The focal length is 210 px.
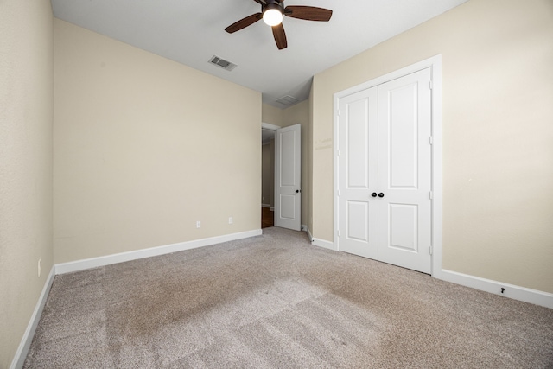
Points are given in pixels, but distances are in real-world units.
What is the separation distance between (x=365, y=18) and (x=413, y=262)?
3008 millimetres

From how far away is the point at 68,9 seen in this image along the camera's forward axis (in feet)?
7.68

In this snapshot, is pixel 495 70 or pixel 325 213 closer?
pixel 495 70

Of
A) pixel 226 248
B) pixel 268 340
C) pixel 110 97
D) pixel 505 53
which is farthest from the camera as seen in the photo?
pixel 226 248

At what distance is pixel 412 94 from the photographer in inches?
104

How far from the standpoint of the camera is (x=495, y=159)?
2086 mm

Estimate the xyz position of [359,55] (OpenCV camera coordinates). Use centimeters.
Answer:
(124, -194, 314)

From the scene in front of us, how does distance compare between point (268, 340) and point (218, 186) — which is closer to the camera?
point (268, 340)

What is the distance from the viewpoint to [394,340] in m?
1.43

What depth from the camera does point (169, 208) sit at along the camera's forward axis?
329 centimetres

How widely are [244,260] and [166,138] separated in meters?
2.21

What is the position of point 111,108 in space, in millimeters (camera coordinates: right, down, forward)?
(-2216, -1018, 2793)

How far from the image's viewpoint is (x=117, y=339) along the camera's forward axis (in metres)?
1.43

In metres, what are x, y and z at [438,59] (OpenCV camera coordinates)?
(1.89, -1.46, 2.43)

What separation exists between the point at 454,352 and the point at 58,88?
447cm

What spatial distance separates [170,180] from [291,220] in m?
2.82

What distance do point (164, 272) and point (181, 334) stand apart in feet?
4.14

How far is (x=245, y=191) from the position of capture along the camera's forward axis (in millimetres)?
4277

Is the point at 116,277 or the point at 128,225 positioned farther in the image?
the point at 128,225

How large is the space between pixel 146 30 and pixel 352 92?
2.95m

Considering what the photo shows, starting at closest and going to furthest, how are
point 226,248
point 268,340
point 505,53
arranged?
point 268,340, point 505,53, point 226,248

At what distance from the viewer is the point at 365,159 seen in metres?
3.11

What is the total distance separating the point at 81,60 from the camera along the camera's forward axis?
261 centimetres
